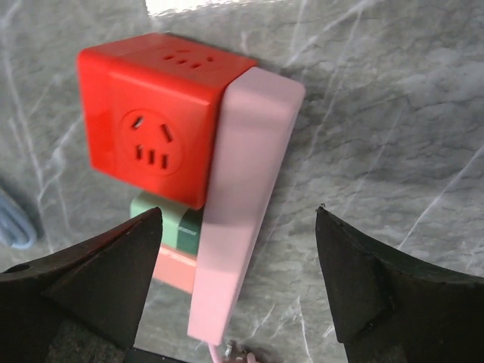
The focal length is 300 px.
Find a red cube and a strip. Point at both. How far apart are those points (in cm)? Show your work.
Red cube: at (151, 143), depth ≈ 12.4 cm
Strip: at (242, 204), depth ≈ 13.9 cm
Gap across the image ≈ 4.6 cm
Depth gap = 13.9 - 12.4 = 1.5 cm
Total distance = √(gap across the image² + depth gap²) = √(4.6² + 1.5²) = 4.8 cm
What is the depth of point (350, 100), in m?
0.150
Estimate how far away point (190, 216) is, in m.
0.164
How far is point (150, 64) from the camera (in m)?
0.116
